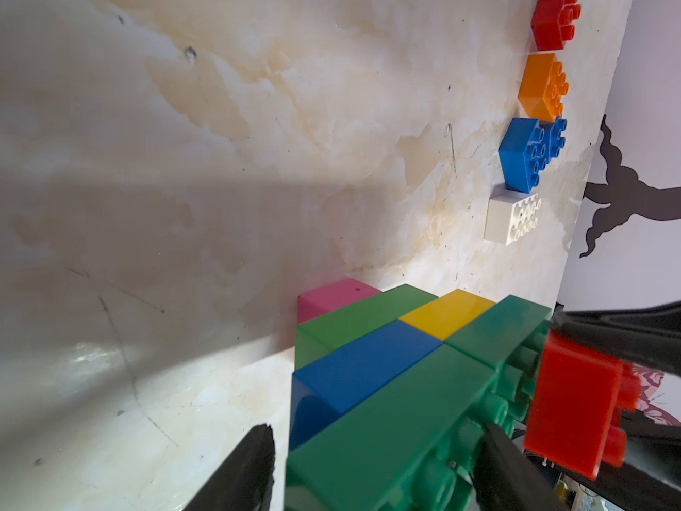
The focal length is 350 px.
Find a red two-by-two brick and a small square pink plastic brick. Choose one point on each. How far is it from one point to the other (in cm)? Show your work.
Red two-by-two brick: at (588, 384), depth ≈ 9.5 cm
Small square pink plastic brick: at (330, 298), depth ≈ 13.9 cm
Offset in the image plane ≈ 7.8 cm
Depth offset = 13.9 − 9.5 = 4.4 cm
Total distance = √(offset in the image plane² + depth offset²) = √(7.8² + 4.4²) = 9.0 cm
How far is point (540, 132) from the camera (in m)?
0.263
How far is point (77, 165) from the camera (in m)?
0.077
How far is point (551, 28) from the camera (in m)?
0.254
